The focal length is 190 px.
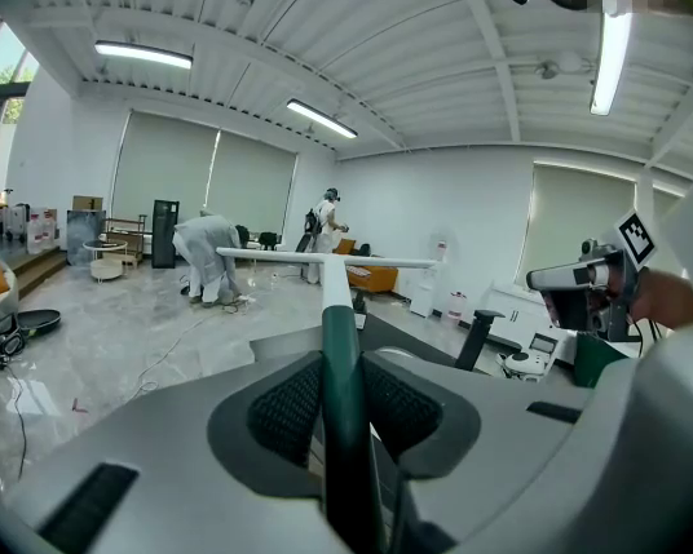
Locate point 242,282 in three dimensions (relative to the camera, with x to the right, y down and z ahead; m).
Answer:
(-1.593, 0.104, 2.800)

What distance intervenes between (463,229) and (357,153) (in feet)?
9.394

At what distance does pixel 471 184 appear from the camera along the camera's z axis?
2525 millimetres

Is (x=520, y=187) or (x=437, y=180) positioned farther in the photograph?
(x=437, y=180)

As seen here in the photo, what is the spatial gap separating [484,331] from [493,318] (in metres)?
0.043

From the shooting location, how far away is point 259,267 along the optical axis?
145.26 inches

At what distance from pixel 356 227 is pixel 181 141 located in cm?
391.1

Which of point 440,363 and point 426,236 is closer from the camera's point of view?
point 440,363

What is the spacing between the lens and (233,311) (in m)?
1.950

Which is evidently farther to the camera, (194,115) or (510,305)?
(194,115)

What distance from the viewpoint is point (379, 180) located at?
3.689m

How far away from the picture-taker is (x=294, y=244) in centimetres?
465.6

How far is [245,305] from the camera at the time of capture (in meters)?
2.148

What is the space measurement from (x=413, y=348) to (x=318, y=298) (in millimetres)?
2352

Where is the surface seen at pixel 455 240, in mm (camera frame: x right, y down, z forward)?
(1726, -543, 2805)

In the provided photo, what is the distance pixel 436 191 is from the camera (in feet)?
9.625

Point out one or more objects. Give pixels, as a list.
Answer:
- blade [322, 262]
- dark green handle [341, 369]

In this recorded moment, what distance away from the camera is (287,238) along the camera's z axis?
450.3 centimetres
